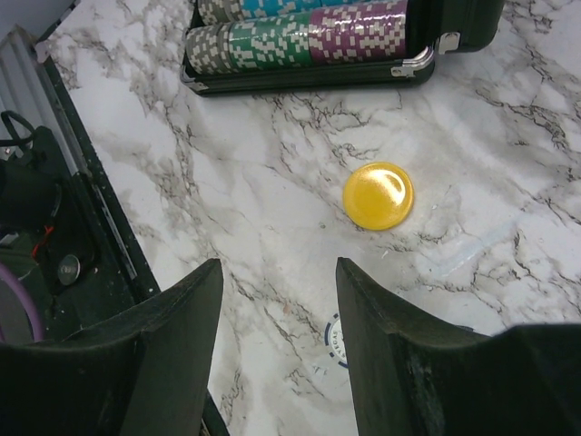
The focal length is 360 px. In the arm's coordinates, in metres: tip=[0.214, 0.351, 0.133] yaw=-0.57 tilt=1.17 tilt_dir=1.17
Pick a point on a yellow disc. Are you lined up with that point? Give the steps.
Yellow disc: pixel (378, 193)
Going straight down, the gripper lands at: (344, 286)
Offset right in the image ≈ 0.029 m
Offset up in the image ≈ 0.064 m
Image right, in the arm's axes = (cos(yaw), sin(yaw)) = (cos(-0.57), sin(-0.57)) = (0.842, -0.540)
Image up, in the arm's axes = (-sin(yaw), cos(yaw)) = (0.540, 0.842)
Move = offset right × image right + offset up × image up = 0.029 × (0.842, -0.540) + 0.064 × (0.540, 0.842) = (0.059, 0.038) m
New position = tip + move = (0.214, 0.351) + (0.059, 0.038) = (0.273, 0.389) m
Length of the move = √(0.059² + 0.038²) = 0.070 m
Lined up (within 0.02 m)? 0.070 ≥ 0.02, so no
